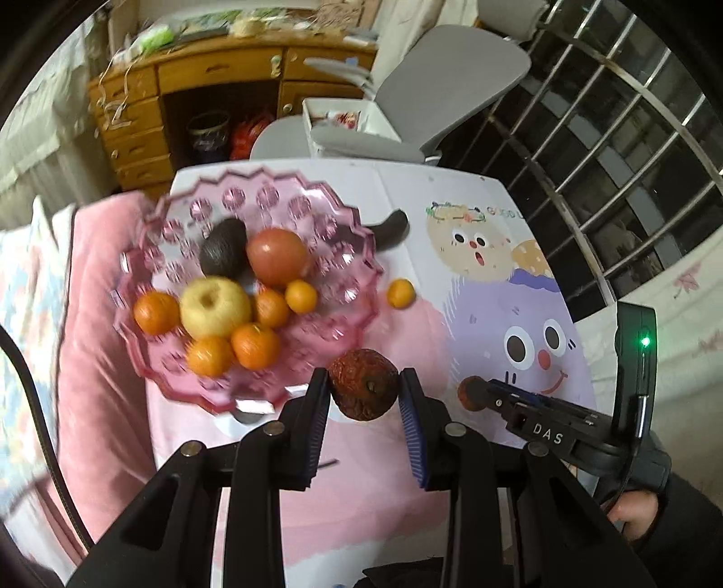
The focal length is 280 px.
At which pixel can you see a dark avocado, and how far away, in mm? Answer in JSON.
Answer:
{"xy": [223, 248], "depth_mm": 259}

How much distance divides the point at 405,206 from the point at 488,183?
26.4 cm

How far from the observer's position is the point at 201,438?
9.00 inches

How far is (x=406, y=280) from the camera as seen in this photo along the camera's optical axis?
1.083ft

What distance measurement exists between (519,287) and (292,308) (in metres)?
0.368

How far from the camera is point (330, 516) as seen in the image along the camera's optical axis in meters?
0.226

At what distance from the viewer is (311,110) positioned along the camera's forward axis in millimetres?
747

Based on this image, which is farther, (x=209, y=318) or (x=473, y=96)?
(x=473, y=96)

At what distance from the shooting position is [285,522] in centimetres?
21.3

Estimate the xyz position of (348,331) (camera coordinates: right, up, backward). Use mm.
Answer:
(-11, -22, -250)

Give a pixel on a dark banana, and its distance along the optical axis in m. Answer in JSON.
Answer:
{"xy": [392, 229], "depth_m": 0.364}

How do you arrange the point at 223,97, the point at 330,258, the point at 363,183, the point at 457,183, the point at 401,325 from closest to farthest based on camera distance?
the point at 330,258 < the point at 401,325 < the point at 363,183 < the point at 457,183 < the point at 223,97

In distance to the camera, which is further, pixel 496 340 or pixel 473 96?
pixel 473 96

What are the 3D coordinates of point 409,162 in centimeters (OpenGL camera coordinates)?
(9.7, 28.3, -48.8)

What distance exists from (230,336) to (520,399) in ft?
0.783

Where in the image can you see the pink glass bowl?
(344,226)

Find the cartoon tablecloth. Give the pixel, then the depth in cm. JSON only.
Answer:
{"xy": [488, 317], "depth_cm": 37.2}

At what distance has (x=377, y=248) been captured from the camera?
0.358 m

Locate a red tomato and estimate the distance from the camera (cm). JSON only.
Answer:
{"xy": [277, 257], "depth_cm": 26.2}

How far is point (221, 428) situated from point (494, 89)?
28.25 inches

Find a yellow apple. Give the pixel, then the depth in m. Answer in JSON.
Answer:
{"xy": [215, 306], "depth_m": 0.227}

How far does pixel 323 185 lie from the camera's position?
0.301 m

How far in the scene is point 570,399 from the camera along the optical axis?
1.154ft
